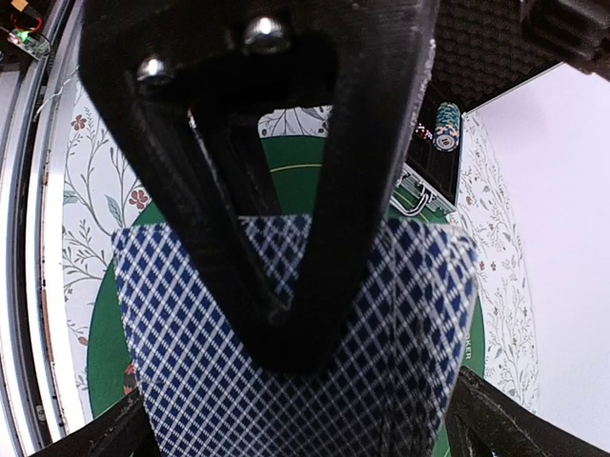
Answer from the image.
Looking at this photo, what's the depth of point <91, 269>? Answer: 0.207 m
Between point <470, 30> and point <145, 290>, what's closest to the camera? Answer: Point <145, 290>
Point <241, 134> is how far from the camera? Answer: 0.081 m
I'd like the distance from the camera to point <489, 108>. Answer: 0.583 m
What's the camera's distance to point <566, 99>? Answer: 0.435 m
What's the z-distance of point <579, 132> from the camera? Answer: 0.424 m
